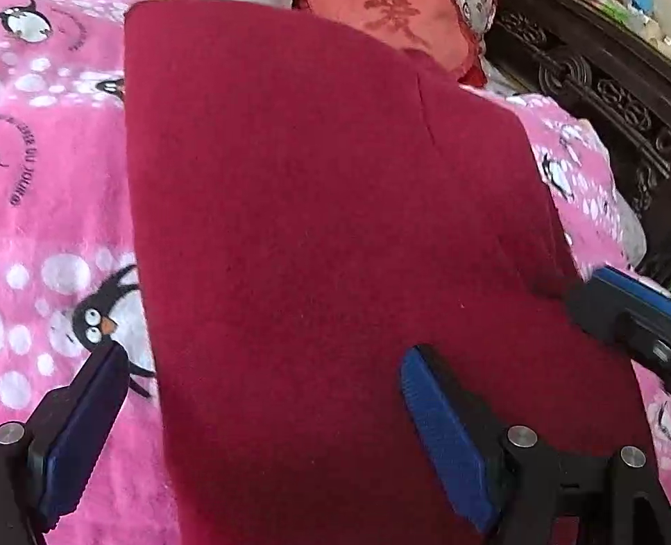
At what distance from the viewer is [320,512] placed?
0.096m

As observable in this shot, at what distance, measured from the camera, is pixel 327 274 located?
0.404ft

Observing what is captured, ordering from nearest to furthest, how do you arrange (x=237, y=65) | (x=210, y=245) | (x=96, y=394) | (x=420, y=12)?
(x=96, y=394) → (x=210, y=245) → (x=237, y=65) → (x=420, y=12)

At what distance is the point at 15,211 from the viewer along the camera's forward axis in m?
0.127

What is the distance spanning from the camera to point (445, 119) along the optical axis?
16.6 centimetres

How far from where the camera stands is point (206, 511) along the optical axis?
0.307 feet

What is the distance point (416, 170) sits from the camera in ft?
0.489

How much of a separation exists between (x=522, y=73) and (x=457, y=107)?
3.625ft

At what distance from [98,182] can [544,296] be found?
0.587 feet

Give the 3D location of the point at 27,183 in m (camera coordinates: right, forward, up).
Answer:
(-0.118, 0.131, 0.034)

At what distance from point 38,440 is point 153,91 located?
11.7 cm

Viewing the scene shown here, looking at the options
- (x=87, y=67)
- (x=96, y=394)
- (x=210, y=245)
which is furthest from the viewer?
(x=87, y=67)

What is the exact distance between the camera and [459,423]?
7.9cm

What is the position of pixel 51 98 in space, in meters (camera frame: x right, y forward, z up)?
(-0.132, 0.157, 0.082)

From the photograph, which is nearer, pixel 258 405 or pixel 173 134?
pixel 258 405

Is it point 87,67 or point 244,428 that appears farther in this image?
point 87,67

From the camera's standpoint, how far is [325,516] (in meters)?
0.095

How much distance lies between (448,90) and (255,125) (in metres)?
0.096

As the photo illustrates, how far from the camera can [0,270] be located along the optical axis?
0.122 m

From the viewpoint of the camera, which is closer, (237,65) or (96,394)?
(96,394)

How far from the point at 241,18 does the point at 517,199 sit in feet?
0.435

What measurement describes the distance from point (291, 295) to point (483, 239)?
0.249 feet

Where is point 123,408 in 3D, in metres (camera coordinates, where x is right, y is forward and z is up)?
(-0.074, 0.135, -0.050)
